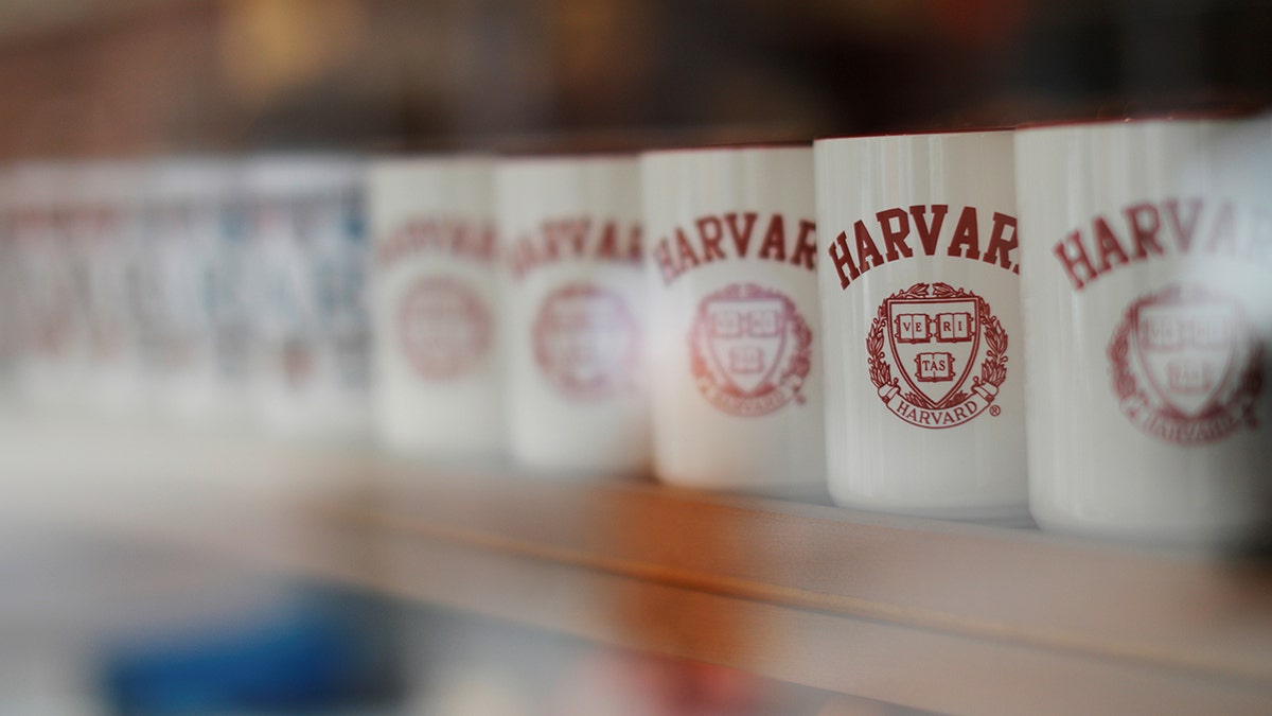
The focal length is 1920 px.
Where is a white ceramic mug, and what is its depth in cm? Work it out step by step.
Location: (922, 322)
Opposite edges: (911, 135), (934, 513)
Apparent size = sqrt((934 - 911)**2 + (513 - 135)**2) = 379 px
True size ~ 11.2 cm
Depth = focal length * true size / apparent size = 1920 * 11.2 / 379 = 56.7 cm
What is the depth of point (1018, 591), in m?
0.525
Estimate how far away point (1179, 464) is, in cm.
52.4
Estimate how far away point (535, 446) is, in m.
0.692
